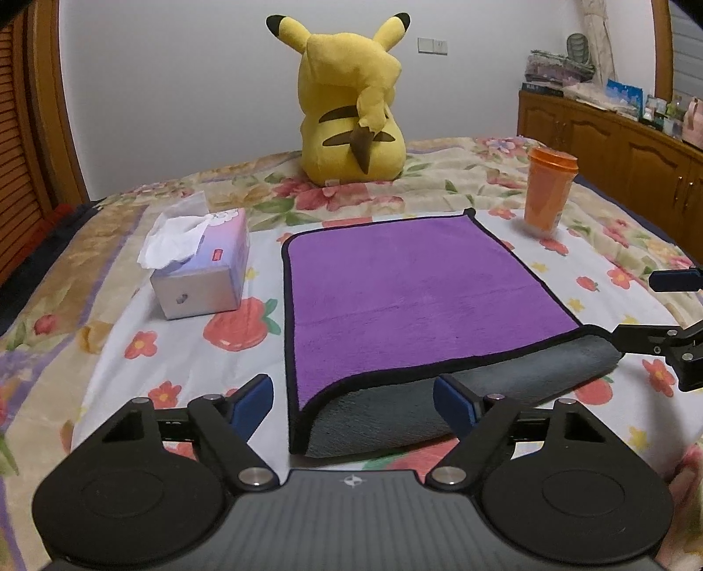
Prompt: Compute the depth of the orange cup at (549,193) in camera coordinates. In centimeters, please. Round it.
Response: That's 40 centimeters.

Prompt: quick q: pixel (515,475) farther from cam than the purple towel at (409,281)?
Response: no

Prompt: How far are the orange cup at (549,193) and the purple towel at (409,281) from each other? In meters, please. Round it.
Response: Looks like 0.27 meters.

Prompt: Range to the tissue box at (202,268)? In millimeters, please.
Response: It's 296 millimeters away.

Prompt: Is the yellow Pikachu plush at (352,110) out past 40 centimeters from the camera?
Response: yes

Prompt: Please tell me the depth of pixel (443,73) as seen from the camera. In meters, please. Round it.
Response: I'd estimate 1.40 meters.

